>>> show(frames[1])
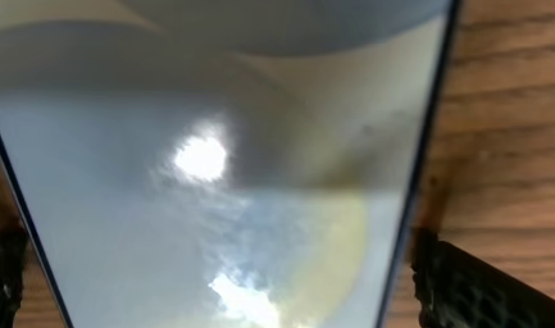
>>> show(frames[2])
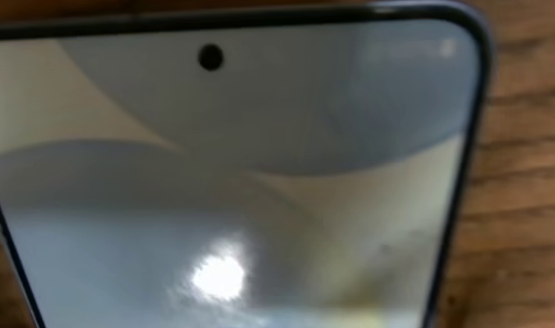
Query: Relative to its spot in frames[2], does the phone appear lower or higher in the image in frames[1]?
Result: Higher
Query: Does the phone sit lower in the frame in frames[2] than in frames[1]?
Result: Yes
